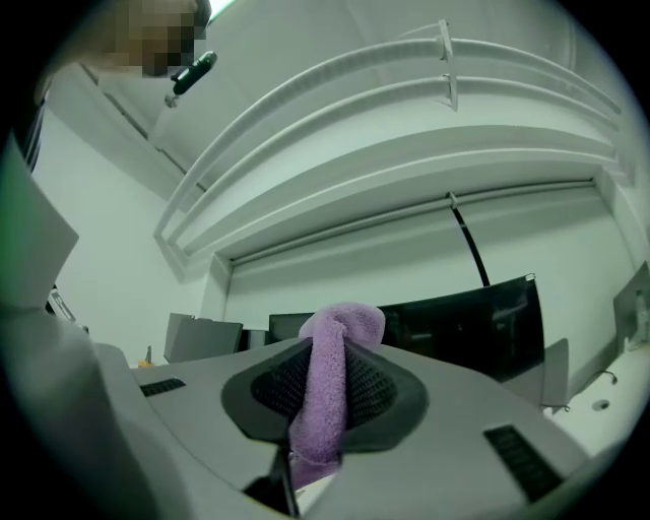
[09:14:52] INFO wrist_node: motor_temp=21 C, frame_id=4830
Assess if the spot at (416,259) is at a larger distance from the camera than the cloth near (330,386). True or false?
True
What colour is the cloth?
purple
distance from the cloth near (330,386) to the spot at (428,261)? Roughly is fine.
About 0.79 m
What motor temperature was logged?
21 C
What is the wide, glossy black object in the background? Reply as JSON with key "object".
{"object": "monitor"}
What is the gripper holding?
a fuzzy cloth
